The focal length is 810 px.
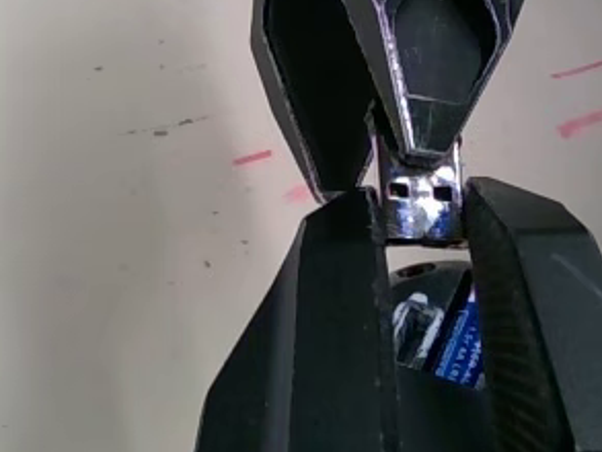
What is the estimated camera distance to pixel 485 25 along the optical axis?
9.7cm

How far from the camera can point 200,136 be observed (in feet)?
0.805

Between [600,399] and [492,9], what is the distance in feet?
0.168

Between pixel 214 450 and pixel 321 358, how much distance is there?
11 millimetres

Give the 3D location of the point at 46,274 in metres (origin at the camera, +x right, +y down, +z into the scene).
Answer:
(-0.069, 0.013, 0.226)

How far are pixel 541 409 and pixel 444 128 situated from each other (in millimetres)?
43

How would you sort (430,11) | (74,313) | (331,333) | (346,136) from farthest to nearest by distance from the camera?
(74,313) > (346,136) > (430,11) > (331,333)

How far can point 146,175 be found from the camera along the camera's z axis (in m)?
0.240

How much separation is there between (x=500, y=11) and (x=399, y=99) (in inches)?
0.67

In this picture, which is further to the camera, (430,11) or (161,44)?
(161,44)

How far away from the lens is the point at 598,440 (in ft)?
0.202

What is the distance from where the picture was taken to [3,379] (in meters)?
0.211

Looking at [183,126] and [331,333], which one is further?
[183,126]

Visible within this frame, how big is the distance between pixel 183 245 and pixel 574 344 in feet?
0.547

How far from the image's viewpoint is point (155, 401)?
20.2cm

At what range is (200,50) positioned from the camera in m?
0.265

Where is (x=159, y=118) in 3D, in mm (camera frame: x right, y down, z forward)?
(-43, -34, 251)

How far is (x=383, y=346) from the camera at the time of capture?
68 millimetres

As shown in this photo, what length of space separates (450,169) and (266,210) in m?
0.129

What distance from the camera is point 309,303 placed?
7.3 centimetres

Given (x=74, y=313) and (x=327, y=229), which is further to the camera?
(x=74, y=313)

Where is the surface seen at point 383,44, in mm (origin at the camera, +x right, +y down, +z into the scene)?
(10, -22, 95)

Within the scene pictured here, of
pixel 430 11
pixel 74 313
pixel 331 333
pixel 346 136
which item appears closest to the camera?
pixel 331 333
